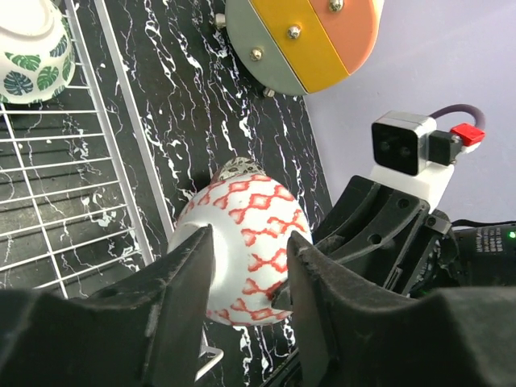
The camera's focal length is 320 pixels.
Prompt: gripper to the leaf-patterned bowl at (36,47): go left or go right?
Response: Left

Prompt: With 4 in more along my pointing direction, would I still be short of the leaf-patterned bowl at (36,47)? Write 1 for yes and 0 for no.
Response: 1

